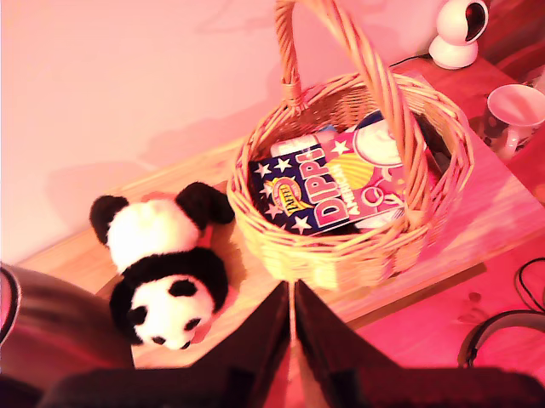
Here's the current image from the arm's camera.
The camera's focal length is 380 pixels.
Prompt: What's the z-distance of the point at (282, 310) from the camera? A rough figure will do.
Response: 11 centimeters

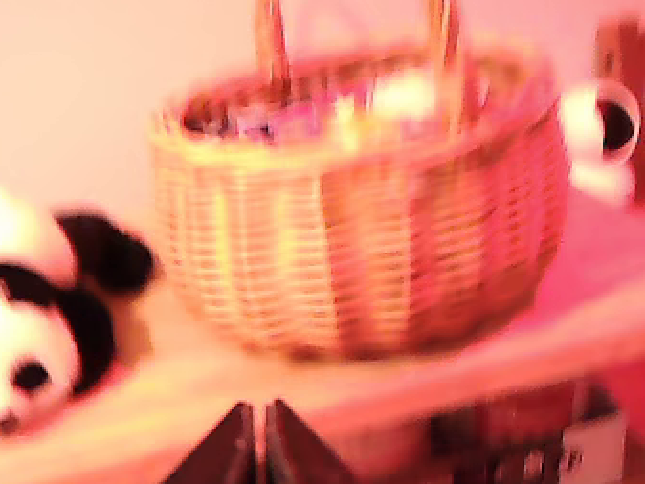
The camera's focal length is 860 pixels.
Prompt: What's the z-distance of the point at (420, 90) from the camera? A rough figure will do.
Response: 47 centimeters

